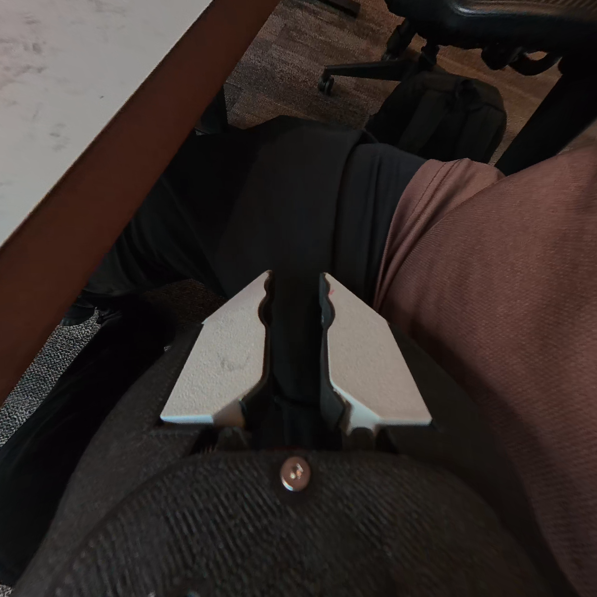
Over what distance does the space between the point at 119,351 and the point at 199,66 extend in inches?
17.32

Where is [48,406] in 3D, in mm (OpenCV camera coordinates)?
(-279, 121, 280)

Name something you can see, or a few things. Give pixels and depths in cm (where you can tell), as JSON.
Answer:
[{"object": "backpack", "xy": [446, 116], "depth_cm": 54.1}, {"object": "office chair", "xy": [468, 42]}]

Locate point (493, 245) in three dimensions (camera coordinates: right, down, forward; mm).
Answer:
(101, -28, 130)

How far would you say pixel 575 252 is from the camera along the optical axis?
4.23 inches

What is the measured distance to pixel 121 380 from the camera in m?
0.351

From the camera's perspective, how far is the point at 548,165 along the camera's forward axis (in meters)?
0.144

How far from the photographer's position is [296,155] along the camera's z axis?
0.698 ft

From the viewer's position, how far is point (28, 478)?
0.732 ft

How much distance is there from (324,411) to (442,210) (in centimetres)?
17.9

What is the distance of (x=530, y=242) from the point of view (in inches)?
4.73

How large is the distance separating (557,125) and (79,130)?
411 mm

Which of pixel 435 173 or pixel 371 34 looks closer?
pixel 435 173

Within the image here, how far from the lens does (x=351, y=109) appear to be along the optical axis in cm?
107.0

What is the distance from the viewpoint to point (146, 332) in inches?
20.86

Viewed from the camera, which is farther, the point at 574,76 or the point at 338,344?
the point at 574,76

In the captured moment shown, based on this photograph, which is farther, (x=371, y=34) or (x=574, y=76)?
(x=371, y=34)

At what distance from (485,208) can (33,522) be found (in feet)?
1.365
